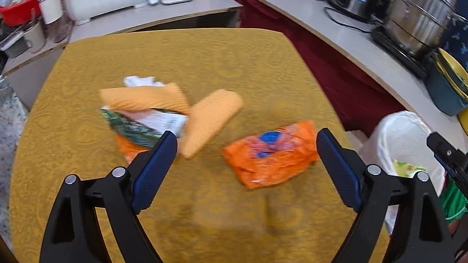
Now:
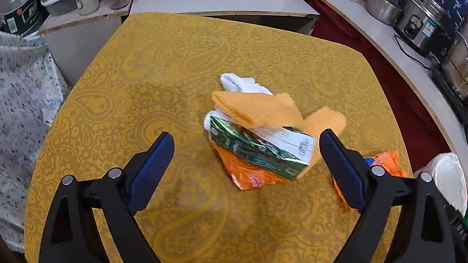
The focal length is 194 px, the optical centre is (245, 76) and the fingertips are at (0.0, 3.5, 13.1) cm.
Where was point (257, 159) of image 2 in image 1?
[139, 140]
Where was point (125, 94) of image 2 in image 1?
[63, 109]
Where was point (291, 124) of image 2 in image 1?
[165, 106]
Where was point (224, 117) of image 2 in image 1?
[110, 109]
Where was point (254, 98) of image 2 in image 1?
[135, 90]
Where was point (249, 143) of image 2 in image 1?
[128, 126]
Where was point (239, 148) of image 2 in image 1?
[123, 132]
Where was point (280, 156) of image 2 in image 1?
[149, 133]
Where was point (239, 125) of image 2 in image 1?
[119, 113]
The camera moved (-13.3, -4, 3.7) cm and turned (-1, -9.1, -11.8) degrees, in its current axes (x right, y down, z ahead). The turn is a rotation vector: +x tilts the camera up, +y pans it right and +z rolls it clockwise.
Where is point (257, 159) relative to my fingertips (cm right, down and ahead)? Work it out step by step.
Match in image 1: (139, 140)
Lens distortion: too large to triangulate
Depth by eye ≈ 20.5 cm
Right of the camera ≈ 1.3 cm
Down from the camera ≈ 9.4 cm
From the fingertips = (right, down, depth) - fingertips = (1.3, 9.4, 20.5) - (0.0, 3.5, 13.1) = (1.3, 5.9, 7.4) cm
Between the fingers? no
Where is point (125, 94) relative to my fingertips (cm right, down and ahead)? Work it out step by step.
Match in image 1: (63, 109)
Lens distortion: too large to triangulate
Depth by eye ≈ 27.8 cm
Right of the camera ≈ -19.9 cm
Down from the camera ≈ 3.0 cm
From the fingertips = (right, down, depth) - fingertips = (-19.9, 3.0, 27.8) - (0.0, 3.5, 13.1) = (-19.9, -0.5, 14.7) cm
Between the fingers? no
